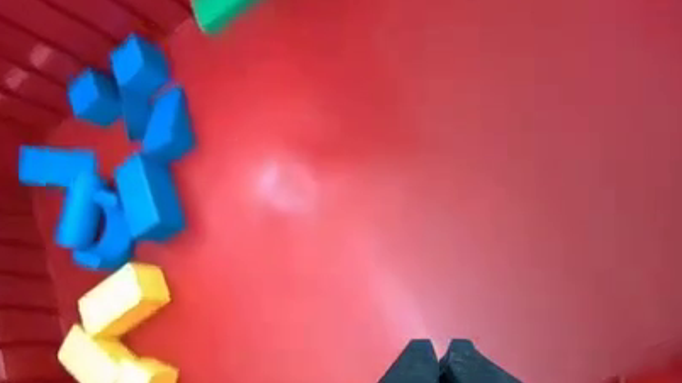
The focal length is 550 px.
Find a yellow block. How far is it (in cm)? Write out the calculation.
Pixel: (129, 297)
Opposite edges: (84, 328), (162, 272)
Span in the image = √((162 − 84)² + (328 − 272)²) = 96 px
Real span ≈ 4.9 cm
Distance from the camera = focal length × real span / span in the image = 550 × 4.9 / 96 = 28.1 cm
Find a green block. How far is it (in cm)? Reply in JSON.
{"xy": [223, 0], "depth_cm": 28.7}
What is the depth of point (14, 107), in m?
0.315
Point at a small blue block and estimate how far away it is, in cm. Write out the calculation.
Pixel: (148, 197)
Opposite edges: (135, 155), (162, 239)
Span in the image = √((162 − 135)² + (239 − 155)²) = 88 px
Real span ≈ 4.7 cm
Distance from the camera = focal length × real span / span in the image = 550 × 4.7 / 88 = 29.4 cm
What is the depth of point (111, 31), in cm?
30.3
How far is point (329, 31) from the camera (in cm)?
27.8
